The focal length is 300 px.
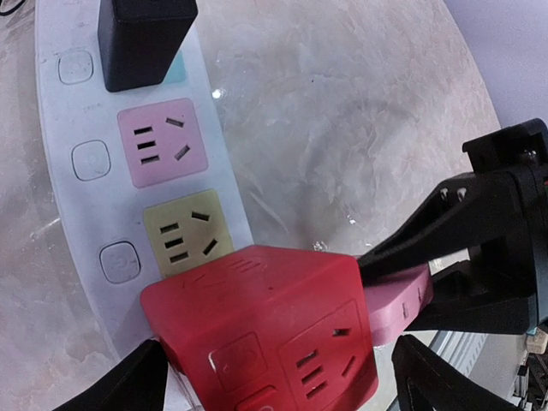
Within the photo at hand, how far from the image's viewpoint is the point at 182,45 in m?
0.122

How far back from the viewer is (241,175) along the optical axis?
6.66 inches

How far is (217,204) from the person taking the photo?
12.9cm

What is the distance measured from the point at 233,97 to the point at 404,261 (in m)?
0.128

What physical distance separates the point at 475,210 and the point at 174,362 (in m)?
0.113

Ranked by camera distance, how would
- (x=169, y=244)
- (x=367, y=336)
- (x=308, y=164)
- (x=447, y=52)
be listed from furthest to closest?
(x=447, y=52)
(x=308, y=164)
(x=169, y=244)
(x=367, y=336)

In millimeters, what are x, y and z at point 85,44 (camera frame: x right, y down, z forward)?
(-81, -69, 99)

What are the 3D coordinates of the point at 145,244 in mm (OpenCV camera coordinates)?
(-51, 15, 112)

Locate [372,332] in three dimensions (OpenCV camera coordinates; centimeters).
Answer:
(3.6, 4.7, 10.1)

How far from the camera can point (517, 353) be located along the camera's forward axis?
1.605ft

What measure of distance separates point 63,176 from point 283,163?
12.4 cm

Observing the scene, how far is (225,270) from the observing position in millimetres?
107

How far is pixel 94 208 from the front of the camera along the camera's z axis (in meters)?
0.102

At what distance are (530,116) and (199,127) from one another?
624 mm

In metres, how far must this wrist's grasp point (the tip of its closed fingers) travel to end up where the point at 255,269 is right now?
0.031

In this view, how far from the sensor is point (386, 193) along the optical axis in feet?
0.765

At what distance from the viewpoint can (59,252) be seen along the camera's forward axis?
4.60 inches

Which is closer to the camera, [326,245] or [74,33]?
[74,33]

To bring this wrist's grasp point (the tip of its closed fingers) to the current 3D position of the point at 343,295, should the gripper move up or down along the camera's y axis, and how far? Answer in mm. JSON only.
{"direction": "up", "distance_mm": 24}

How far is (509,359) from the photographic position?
453mm

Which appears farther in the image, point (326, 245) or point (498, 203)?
point (326, 245)

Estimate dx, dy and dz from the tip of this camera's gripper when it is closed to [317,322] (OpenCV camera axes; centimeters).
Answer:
(1.0, -1.8, -1.5)

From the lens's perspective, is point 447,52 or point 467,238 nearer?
point 467,238

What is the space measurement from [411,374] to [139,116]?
0.450ft

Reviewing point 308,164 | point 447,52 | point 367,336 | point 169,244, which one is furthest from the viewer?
point 447,52

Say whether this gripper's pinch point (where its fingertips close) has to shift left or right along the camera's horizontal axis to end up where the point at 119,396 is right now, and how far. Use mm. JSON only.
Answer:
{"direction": "left", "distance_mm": 42}

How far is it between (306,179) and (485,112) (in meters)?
0.402
